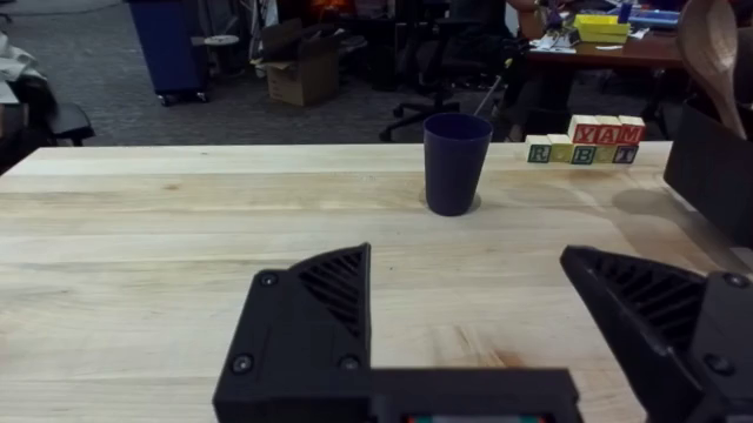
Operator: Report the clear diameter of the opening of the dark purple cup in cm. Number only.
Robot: 6.9
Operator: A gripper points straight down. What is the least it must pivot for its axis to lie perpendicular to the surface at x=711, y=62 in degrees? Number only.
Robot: 54
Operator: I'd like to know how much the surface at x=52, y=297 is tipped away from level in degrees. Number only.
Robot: 0
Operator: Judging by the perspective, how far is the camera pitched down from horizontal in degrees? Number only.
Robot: 36
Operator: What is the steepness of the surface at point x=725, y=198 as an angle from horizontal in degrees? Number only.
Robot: 82
